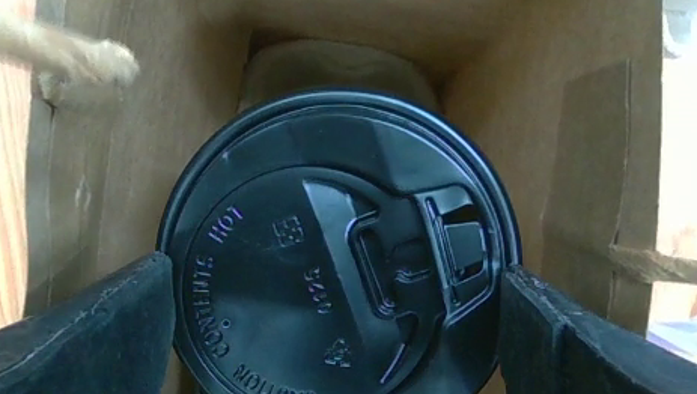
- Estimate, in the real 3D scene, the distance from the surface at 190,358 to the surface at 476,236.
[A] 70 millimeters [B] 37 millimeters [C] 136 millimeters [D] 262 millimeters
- A
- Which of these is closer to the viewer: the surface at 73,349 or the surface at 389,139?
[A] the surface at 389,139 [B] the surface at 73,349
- B
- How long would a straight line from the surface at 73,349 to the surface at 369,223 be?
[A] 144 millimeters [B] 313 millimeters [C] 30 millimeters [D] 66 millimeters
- D
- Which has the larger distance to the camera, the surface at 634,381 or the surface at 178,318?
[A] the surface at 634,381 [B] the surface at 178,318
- B
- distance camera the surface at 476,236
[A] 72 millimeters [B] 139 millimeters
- B
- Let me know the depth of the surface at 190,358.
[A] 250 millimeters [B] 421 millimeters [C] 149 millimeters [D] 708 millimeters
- C
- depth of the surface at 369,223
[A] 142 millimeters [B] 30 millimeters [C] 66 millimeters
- A
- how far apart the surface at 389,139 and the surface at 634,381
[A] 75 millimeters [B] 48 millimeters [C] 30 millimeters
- A
